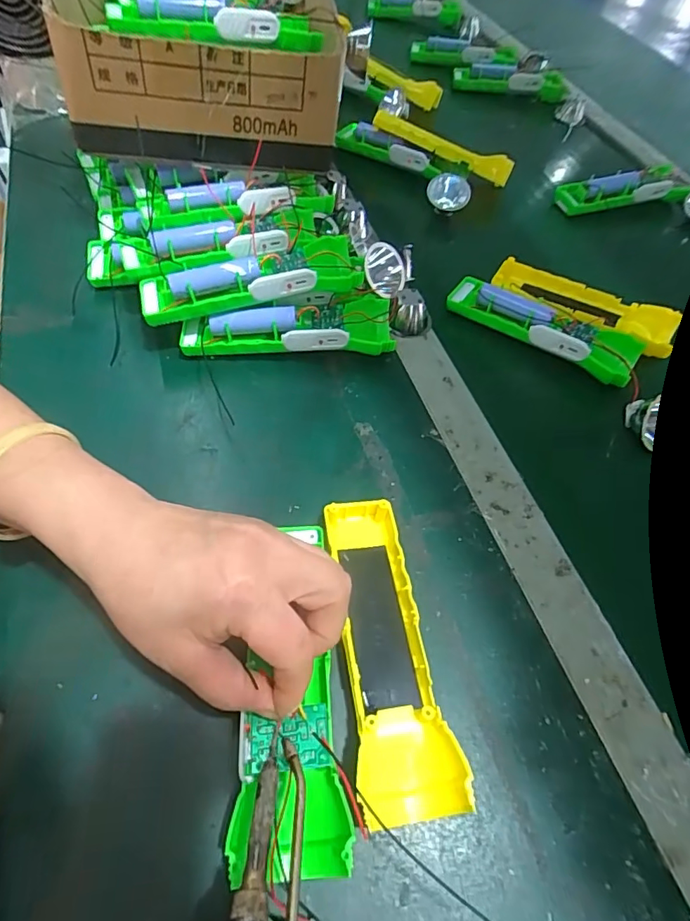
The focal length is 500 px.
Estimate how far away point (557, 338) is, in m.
0.41
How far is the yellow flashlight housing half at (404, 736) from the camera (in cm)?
27.2
